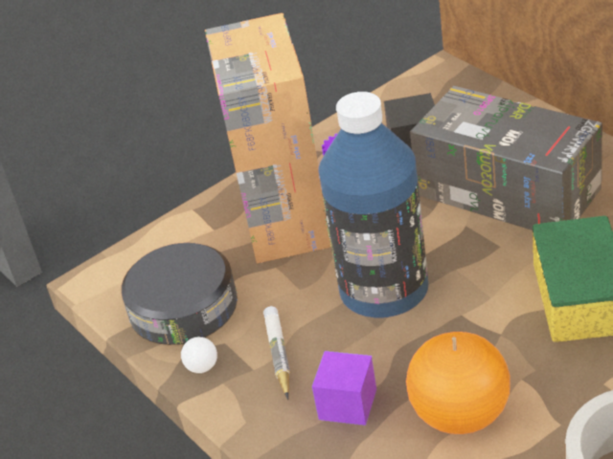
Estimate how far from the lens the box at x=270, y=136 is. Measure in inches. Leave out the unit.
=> 36.6
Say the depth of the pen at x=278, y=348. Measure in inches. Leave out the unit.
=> 36.0
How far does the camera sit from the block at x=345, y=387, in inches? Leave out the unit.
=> 33.2
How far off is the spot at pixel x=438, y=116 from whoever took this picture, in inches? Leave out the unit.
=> 39.7
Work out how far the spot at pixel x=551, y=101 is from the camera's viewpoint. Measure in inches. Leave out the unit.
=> 43.6
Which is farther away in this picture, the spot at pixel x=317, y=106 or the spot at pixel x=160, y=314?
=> spot at pixel x=317, y=106
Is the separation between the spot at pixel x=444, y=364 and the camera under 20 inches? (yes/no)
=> No
